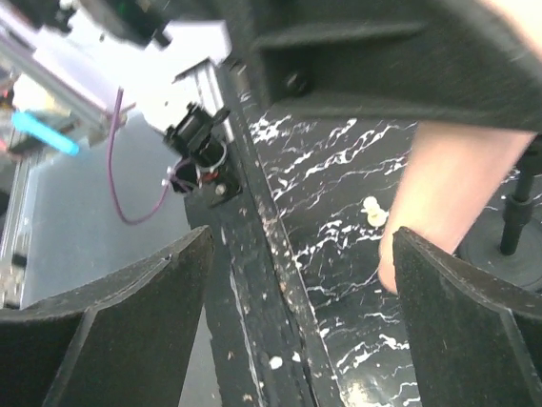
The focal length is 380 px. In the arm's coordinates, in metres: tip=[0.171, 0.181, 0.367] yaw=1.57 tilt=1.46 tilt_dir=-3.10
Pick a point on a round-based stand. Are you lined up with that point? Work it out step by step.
Round-based stand: pixel (531, 269)
Going straight down, the gripper lands at: (414, 362)
Error right in the image ≈ 0.144 m
Error up in the image ≈ 0.085 m
Image right, in the arm's axes = (cos(yaw), sin(yaw)) = (cos(1.57), sin(1.57)) = (0.001, 1.000)
Image up, in the arm's axes = (-sin(yaw), cos(yaw)) = (-1.000, 0.001)
Move = error right × image right + error up × image up = 0.144 × (0.001, 1.000) + 0.085 × (-1.000, 0.001) = (-0.085, 0.144) m
Target = tip + move = (0.171, 0.181) + (-0.085, 0.144) = (0.086, 0.325) m
Length of the move = √((-0.085)² + 0.144²) = 0.167 m
Lined up (within 0.02 m)? 0.167 ≥ 0.02, so no
